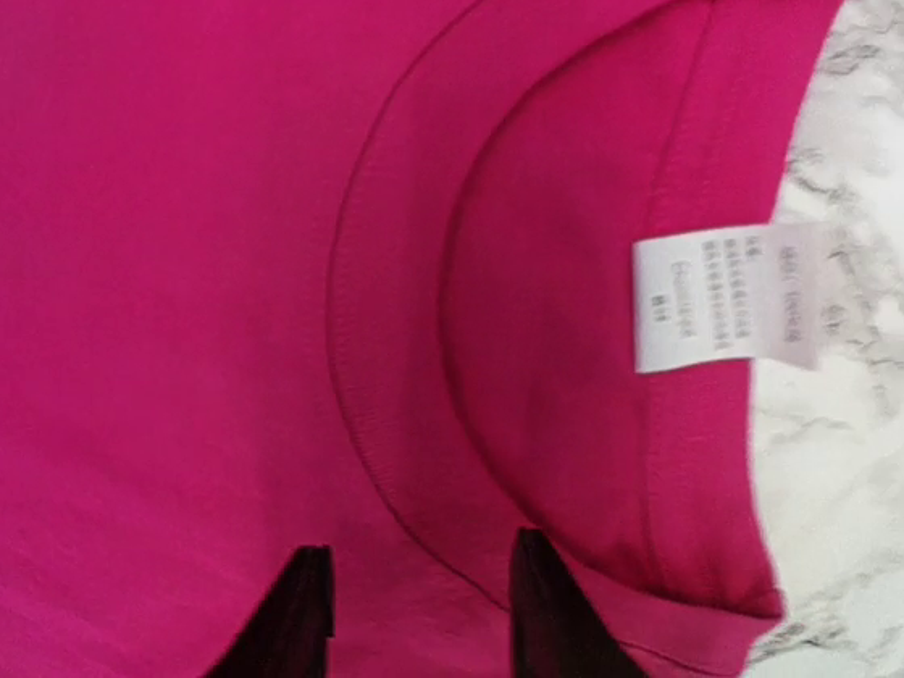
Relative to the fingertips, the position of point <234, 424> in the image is higher.
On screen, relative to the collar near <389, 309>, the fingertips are lower.
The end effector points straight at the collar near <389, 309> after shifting 0.3 cm left and 3.7 cm up.
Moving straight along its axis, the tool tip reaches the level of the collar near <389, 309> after 3.3 cm.
